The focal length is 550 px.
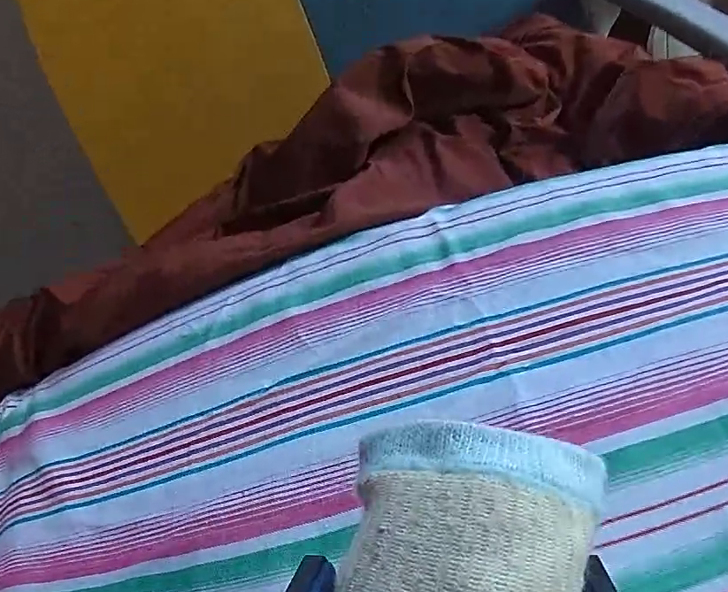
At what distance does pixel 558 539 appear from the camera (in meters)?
0.09

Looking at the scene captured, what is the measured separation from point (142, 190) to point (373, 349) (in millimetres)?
685

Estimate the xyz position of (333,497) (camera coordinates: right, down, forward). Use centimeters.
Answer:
(-1.3, 7.8, 20.3)

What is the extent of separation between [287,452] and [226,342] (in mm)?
84

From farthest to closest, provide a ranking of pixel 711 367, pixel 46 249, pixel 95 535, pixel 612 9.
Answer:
1. pixel 46 249
2. pixel 612 9
3. pixel 95 535
4. pixel 711 367

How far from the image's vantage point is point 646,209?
0.835ft

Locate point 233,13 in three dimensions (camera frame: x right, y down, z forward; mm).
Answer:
(-189, -395, 666)

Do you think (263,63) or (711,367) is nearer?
(711,367)

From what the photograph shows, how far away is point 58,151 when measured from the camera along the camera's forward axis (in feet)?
2.45

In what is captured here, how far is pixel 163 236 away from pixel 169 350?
0.18 meters

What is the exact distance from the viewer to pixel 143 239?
846mm

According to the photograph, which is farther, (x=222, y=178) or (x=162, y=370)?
(x=222, y=178)

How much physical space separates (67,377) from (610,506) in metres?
0.33

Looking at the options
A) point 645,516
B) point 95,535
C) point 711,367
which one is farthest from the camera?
point 95,535

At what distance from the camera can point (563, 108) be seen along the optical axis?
44.0 centimetres

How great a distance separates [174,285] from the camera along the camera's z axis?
33.5 cm

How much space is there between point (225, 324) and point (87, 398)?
0.10m

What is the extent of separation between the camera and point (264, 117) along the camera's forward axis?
29.71 inches

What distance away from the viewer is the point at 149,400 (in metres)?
0.28

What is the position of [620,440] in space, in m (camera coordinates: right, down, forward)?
(0.094, 0.051, 0.179)

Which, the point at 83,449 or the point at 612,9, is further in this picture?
the point at 612,9

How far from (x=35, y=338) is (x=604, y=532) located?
0.38m

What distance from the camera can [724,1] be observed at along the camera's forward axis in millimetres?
697
